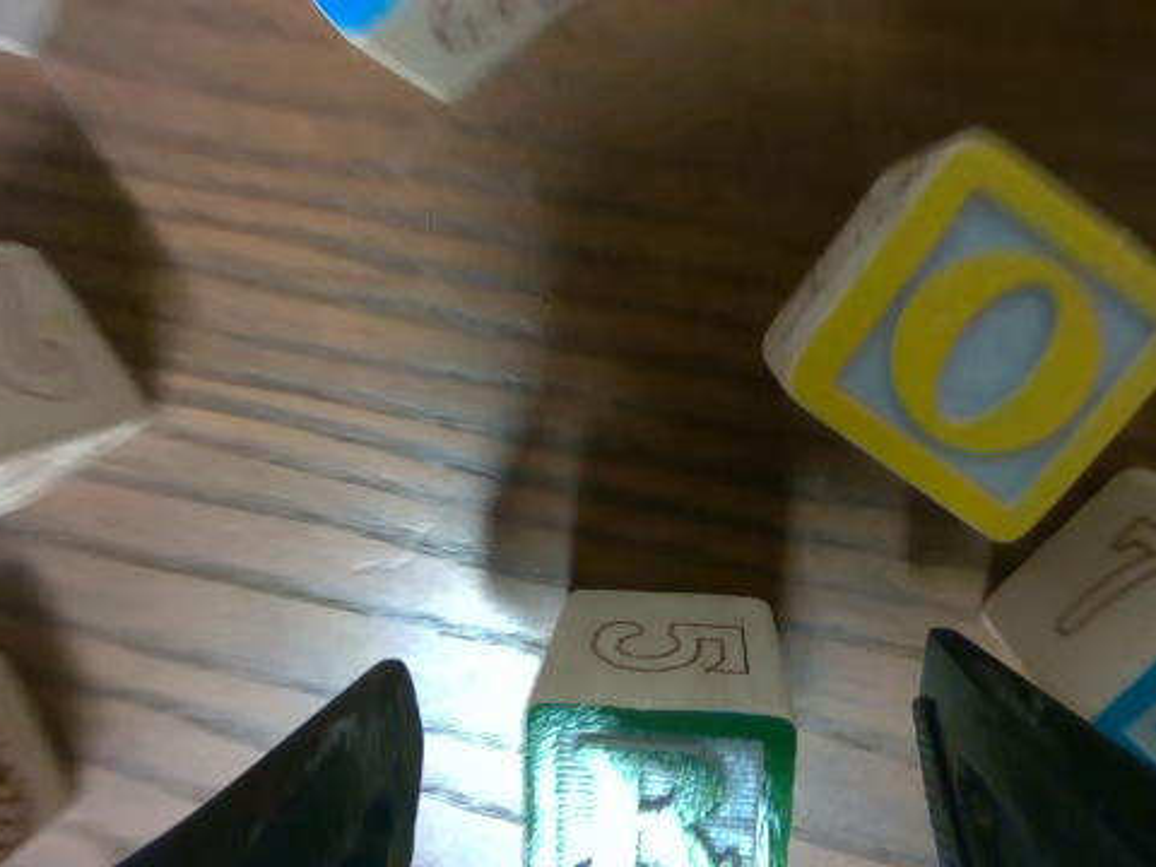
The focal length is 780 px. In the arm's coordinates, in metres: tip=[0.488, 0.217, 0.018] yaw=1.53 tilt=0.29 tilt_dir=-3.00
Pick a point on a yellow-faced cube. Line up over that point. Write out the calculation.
Yellow-faced cube: at (10, 388)
Going straight down, the gripper lands at: (645, 716)
Error right in the image ≈ -0.077 m
Error up in the image ≈ 0.039 m
Image right, in the arm's axes = (cos(yaw), sin(yaw)) = (cos(1.53), sin(1.53)) = (0.041, 0.999)
Image up, in the arm's axes = (-sin(yaw), cos(yaw)) = (-0.999, 0.041)
Move = error right × image right + error up × image up = -0.077 × (0.041, 0.999) + 0.039 × (-0.999, 0.041) = (-0.042, -0.075) m
New position = tip + move = (0.488, 0.217) + (-0.042, -0.075) = (0.446, 0.142) m
Distance to move = √((-0.042)² + (-0.075)²) = 0.086 m
Already lined up (within 0.02 m)? 0.086 ≥ 0.02, so no
